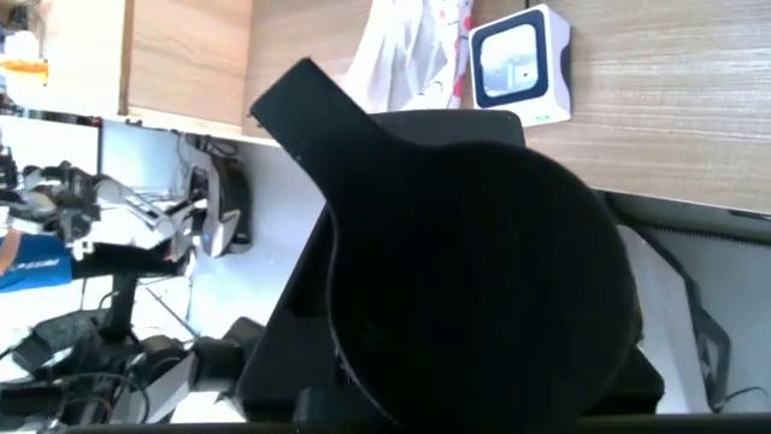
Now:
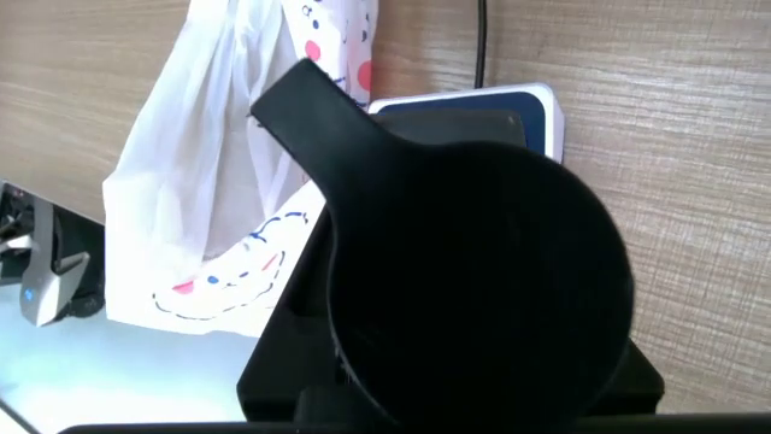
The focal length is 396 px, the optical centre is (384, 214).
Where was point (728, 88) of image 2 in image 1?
out of view
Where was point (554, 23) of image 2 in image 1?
out of view
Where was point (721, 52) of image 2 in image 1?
out of view
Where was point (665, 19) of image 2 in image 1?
out of view
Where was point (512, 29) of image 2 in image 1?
out of view
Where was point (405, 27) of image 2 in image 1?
out of view
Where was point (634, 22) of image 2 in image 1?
out of view
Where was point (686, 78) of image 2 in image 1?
out of view
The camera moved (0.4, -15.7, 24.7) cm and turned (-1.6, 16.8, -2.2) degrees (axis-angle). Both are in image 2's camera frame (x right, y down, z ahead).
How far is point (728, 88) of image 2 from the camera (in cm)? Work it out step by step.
Same point in image 1: out of view, so can't triangulate
Depth: about 19.7 cm
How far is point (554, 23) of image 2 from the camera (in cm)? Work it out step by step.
Same point in image 1: out of view, so can't triangulate
Depth: about 23.3 cm
